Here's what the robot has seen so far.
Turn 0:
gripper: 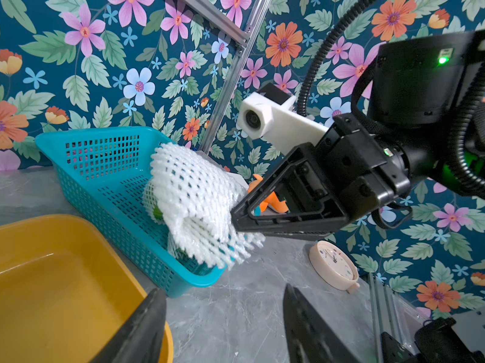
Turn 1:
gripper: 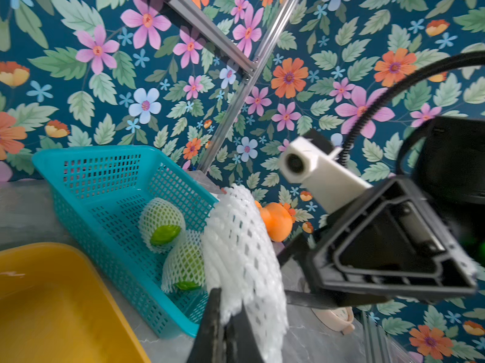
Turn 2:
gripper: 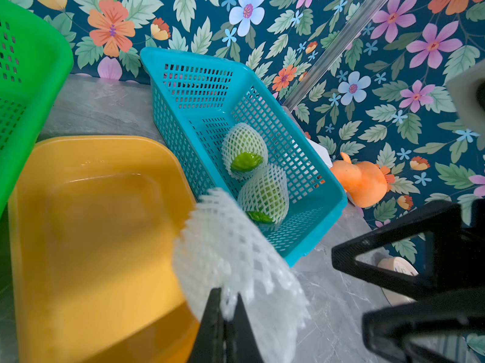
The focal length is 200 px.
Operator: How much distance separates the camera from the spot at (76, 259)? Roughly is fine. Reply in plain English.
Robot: The distance between the lens and the spot at (76, 259) is 21 cm.
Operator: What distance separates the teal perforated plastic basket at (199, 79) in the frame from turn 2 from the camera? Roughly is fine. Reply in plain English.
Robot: From where the picture was taken, the teal perforated plastic basket at (199, 79) in the frame from turn 2 is about 39 cm away.
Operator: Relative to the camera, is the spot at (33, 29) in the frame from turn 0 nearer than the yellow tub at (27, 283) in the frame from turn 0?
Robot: no
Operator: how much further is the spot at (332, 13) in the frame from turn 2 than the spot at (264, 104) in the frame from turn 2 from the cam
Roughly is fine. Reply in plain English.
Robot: Measured from the camera, the spot at (332, 13) in the frame from turn 2 sits behind the spot at (264, 104) in the frame from turn 2 by 11 cm.
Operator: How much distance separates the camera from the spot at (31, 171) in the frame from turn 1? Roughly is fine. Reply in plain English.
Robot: The photo places the spot at (31, 171) in the frame from turn 1 at a depth of 36 cm.
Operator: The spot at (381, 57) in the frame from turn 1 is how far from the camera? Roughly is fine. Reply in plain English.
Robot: The range from the camera to the spot at (381, 57) in the frame from turn 1 is 58 cm.
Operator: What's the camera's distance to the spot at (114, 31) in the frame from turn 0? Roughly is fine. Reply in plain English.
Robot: Relative to the camera, the spot at (114, 31) in the frame from turn 0 sits at a depth of 39 cm.
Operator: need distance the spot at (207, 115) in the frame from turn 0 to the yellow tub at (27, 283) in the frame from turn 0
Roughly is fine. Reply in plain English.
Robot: The 3D distance between the spot at (207, 115) in the frame from turn 0 and the yellow tub at (27, 283) in the frame from turn 0 comes to 67 cm.
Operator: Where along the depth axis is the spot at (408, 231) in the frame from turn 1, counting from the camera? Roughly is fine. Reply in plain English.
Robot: Along the camera's viewing axis, the spot at (408, 231) in the frame from turn 1 is 13 cm out.
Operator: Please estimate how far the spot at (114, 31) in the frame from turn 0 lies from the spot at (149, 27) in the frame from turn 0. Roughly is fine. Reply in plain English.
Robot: Measured in 3D, the distance from the spot at (114, 31) in the frame from turn 0 to the spot at (149, 27) in the frame from turn 0 is 8 cm.
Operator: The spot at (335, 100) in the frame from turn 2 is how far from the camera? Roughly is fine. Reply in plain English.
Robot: Judging by eye, the spot at (335, 100) in the frame from turn 2 is 69 cm from the camera.
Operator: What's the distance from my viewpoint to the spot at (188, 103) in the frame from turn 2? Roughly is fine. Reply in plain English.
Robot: The distance from the camera to the spot at (188, 103) in the frame from turn 2 is 41 cm.
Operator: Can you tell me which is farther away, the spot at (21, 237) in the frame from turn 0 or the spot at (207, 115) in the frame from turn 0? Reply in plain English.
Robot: From the camera's viewpoint, the farther of the spot at (21, 237) in the frame from turn 0 and the spot at (207, 115) in the frame from turn 0 is the spot at (207, 115) in the frame from turn 0.
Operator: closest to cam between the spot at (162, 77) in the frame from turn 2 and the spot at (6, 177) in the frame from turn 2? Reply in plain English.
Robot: Measured from the camera, the closer of the spot at (162, 77) in the frame from turn 2 and the spot at (6, 177) in the frame from turn 2 is the spot at (6, 177) in the frame from turn 2.
